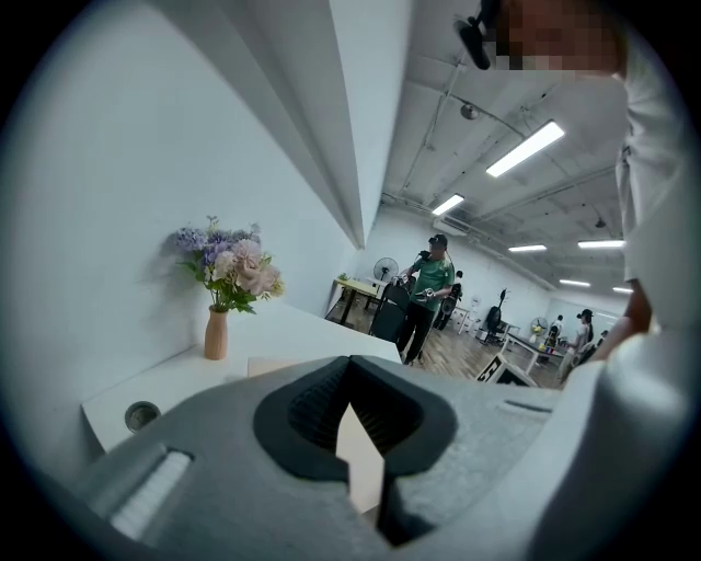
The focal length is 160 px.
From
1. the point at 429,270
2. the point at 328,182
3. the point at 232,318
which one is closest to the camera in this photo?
the point at 232,318

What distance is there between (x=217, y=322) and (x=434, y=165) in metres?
3.75

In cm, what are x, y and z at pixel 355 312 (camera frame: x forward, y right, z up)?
(348.7, 10.1, -73.3)

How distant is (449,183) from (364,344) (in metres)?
3.85

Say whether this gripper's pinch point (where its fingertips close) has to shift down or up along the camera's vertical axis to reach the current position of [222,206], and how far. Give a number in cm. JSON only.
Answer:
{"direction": "up", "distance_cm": 21.8}

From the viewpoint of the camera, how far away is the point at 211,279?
24.2cm

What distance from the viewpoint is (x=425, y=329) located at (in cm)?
196.1

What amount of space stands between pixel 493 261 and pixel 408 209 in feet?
10.74

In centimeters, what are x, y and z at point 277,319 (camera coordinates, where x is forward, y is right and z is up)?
(63.9, -30.1, -16.9)

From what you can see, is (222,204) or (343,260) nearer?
(222,204)

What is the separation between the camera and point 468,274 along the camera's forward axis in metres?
4.46

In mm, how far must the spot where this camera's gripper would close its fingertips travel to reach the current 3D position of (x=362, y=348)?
578

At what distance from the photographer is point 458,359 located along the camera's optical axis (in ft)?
8.80

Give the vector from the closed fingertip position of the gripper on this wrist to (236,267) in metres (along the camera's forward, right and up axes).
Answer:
(0.152, -0.213, 0.073)

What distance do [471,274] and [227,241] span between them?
5.76 m

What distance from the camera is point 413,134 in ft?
6.23

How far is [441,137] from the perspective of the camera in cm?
188.1

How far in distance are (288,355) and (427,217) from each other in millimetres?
5023

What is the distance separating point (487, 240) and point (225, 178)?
19.565ft

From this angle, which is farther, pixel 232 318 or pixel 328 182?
pixel 328 182

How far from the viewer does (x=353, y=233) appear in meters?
2.45

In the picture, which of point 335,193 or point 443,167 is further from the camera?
point 443,167

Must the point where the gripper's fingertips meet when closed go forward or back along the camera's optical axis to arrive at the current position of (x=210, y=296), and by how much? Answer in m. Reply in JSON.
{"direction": "forward", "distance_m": 0.228}

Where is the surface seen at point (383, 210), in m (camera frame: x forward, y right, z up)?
(4.451, 0.941, 1.923)

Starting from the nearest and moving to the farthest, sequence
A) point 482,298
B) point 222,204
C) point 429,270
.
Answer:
point 222,204
point 429,270
point 482,298

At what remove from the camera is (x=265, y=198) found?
43.9 centimetres

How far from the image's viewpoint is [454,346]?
3219 millimetres
